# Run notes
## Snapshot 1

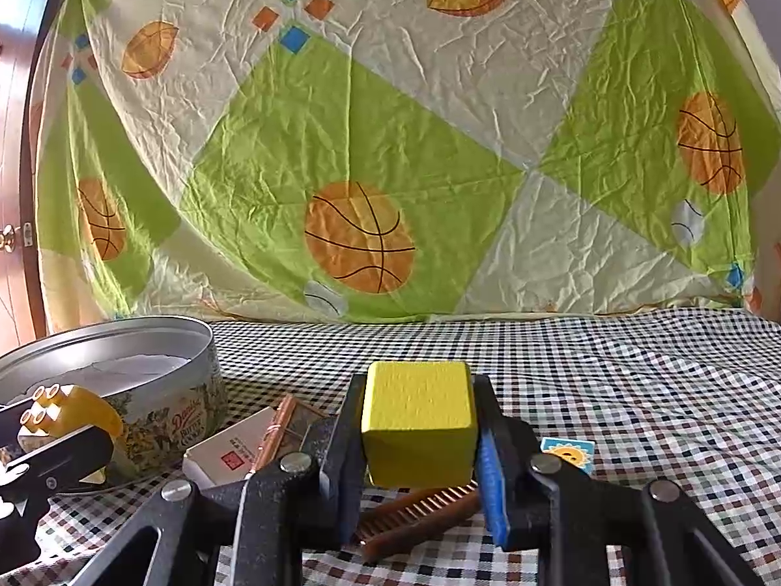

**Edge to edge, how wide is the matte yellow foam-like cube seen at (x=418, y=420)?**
~27 mm

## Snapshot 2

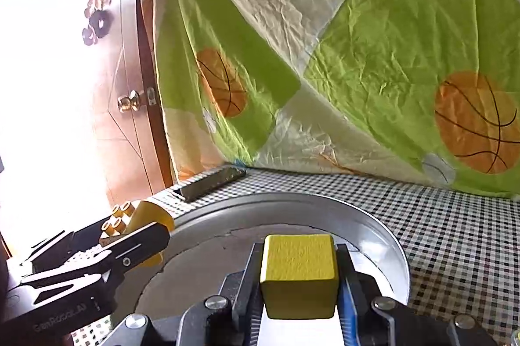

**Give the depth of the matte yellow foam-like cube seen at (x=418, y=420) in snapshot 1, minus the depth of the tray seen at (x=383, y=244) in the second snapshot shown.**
-163 mm

